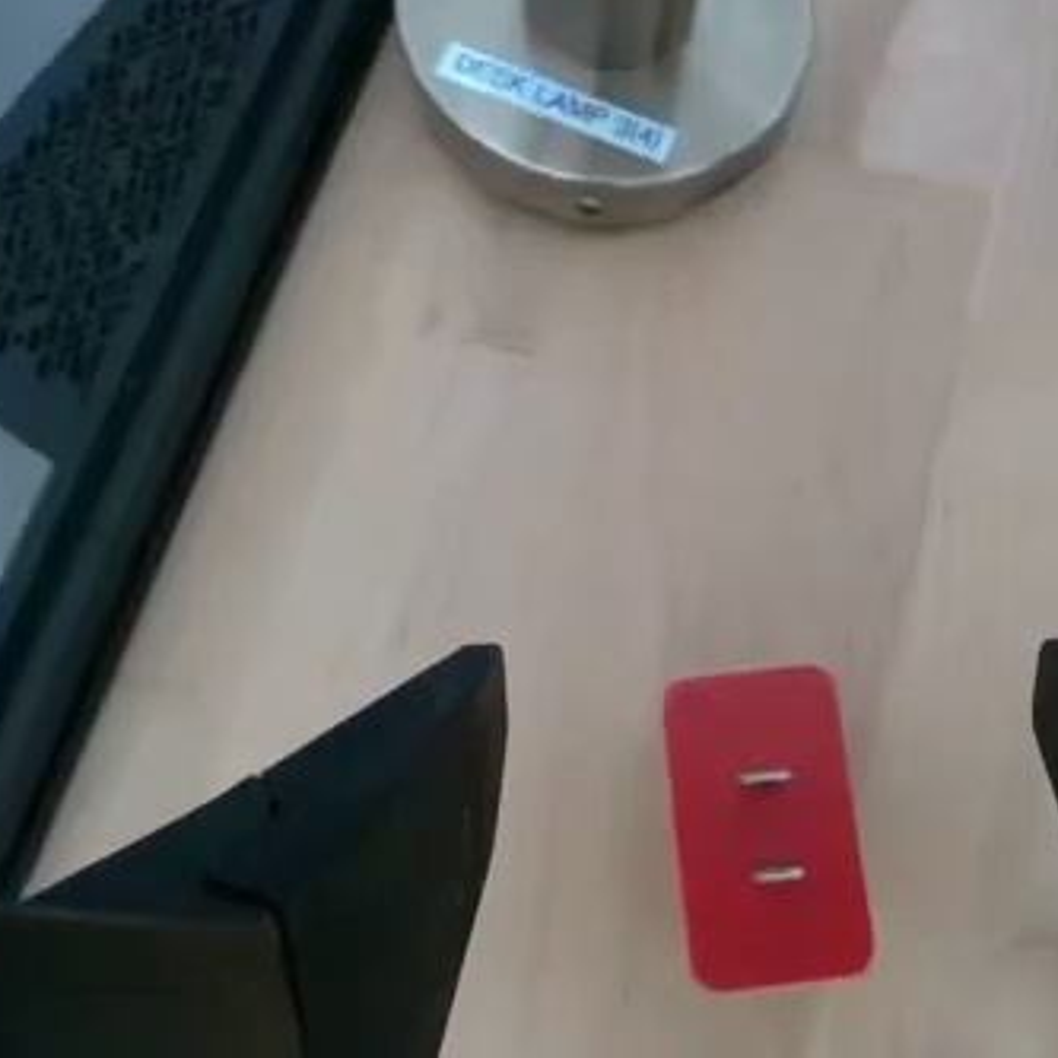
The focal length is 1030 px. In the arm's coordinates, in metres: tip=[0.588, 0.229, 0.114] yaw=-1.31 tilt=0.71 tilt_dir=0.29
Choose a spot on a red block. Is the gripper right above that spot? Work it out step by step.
Red block: at (767, 821)
Going straight down, the gripper lands at: (749, 735)
Gap right in the picture: about 0.002 m
Gap up in the picture: about -0.013 m
Picture right, in the arm's axes = (cos(yaw), sin(yaw)) = (cos(-1.31), sin(-1.31)) = (0.258, -0.966)
Picture up, in the arm's axes = (-sin(yaw), cos(yaw)) = (0.966, 0.258)
Move = gap right * picture right + gap up * picture up = 0.002 * (0.258, -0.966) + (-0.013) * (0.966, 0.258) = (-0.012, -0.005) m
Target = tip + move = (0.588, 0.229) + (-0.012, -0.005) = (0.576, 0.224) m
Distance to move = sqrt((-0.012)^2 + (-0.005)^2) = 0.013 m
Lined up (within 0.02 m)? 0.013 < 0.02, so yes
